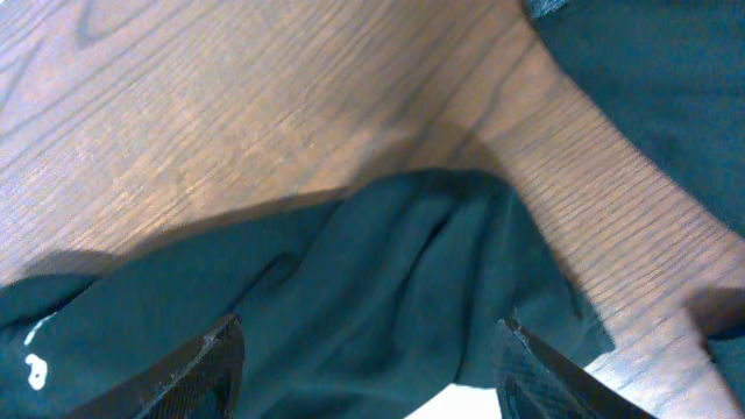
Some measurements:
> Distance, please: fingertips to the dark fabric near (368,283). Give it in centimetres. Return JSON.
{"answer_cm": 13.7}
